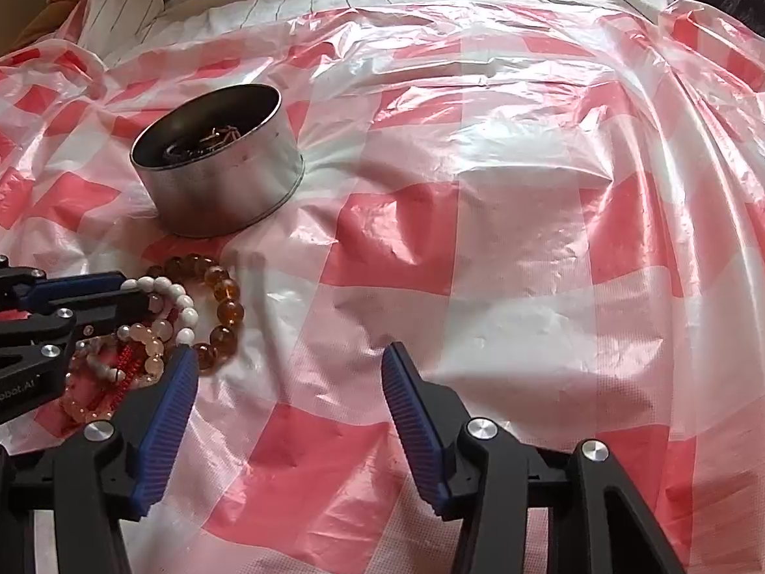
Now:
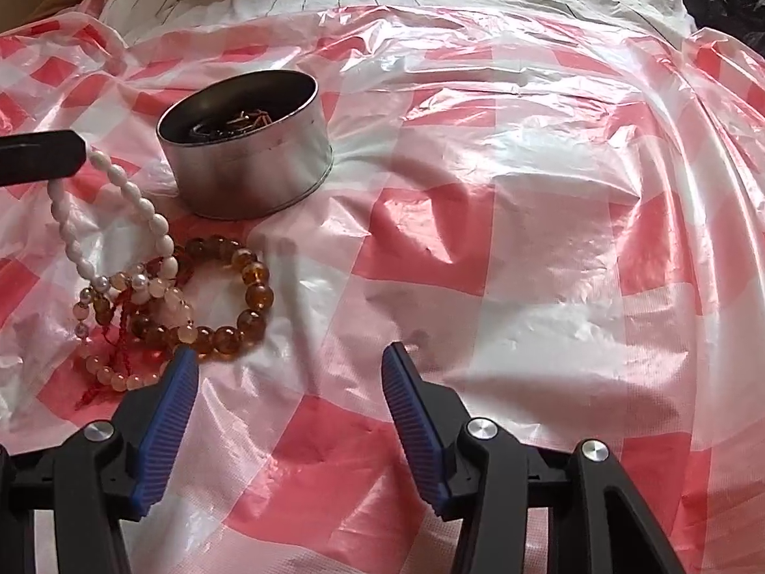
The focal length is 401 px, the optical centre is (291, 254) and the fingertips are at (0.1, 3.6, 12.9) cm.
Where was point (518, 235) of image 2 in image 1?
[485, 231]
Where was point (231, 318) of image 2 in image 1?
[205, 335]
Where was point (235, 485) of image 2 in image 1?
[213, 492]
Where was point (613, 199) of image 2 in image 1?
[583, 184]
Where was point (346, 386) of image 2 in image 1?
[316, 393]
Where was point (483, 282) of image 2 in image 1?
[449, 281]
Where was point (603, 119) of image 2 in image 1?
[574, 102]
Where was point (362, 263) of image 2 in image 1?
[329, 271]
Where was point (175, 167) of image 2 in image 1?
[151, 190]
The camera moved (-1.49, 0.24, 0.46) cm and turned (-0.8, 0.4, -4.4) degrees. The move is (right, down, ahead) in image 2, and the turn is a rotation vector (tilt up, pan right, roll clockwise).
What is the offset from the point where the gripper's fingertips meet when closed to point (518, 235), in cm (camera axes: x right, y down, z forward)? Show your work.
Same point in image 1: (485, 231)
Lens distortion: too large to triangulate
Estimated depth ≈ 14.6 cm
Right of the camera ≈ 9.4 cm
Down from the camera ≈ -0.8 cm
From the fingertips = (right, down, depth) - fingertips = (9.4, -0.8, 14.6) - (0.1, 3.6, 12.9) = (9.3, -4.4, 1.7) cm
Between the fingers? no
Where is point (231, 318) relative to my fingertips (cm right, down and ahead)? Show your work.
Same point in image 1: (205, 335)
Lens distortion: small
Without the rotation = (205, 335) rotated by (0.8, -0.4, 4.4) degrees = (197, 322)
Parallax in x = 197 - 231 = -34 px
Pixels from centre = 197 - 291 = -94 px
Depth = (focal length * move right - pixels from centre * move ahead) / parallax = (401 * (-1.49) - (-94) * 0.46) / (-34) = (-597.49 - (-43.24)) / (-34) = -554.25 / (-34) = 16.3 cm
Right of the camera = (x - centre x) * depth / focal length = (231 - 291) * 16.3 / 401 = -2.4 cm
Down from the camera = (y - centre y) * depth / focal length = (318 - 254) * 16.3 / 401 = 2.6 cm
From the fingertips = (right, down, depth) - fingertips = (-2.4, 2.6, 16.3) - (0.1, 3.6, 12.9) = (-2.5, -1.0, 3.4) cm
Between the fingers? no
